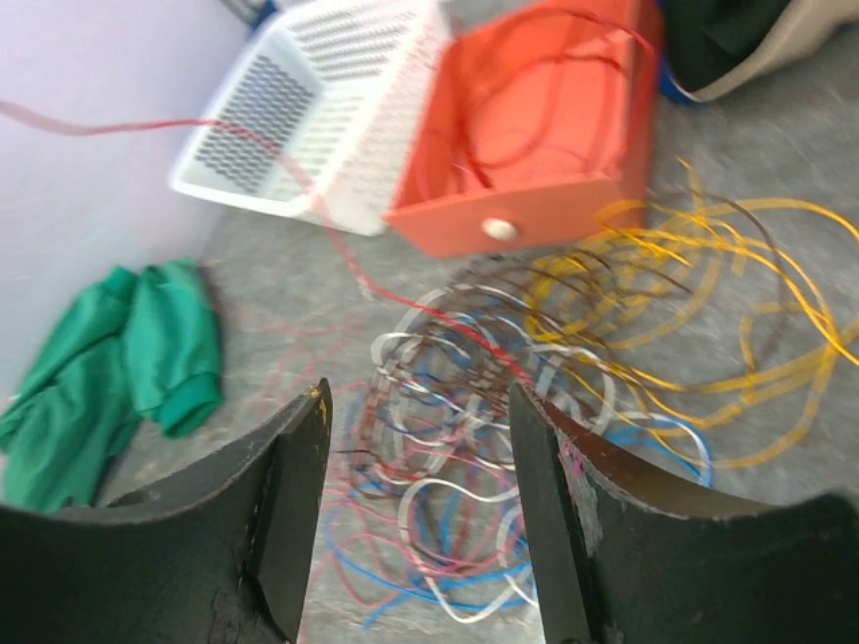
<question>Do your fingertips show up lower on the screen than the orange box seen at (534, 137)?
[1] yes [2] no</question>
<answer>1</answer>
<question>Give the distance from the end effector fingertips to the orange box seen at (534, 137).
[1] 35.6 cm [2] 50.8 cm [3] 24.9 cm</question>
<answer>1</answer>
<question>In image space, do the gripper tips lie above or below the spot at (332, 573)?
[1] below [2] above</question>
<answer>2</answer>
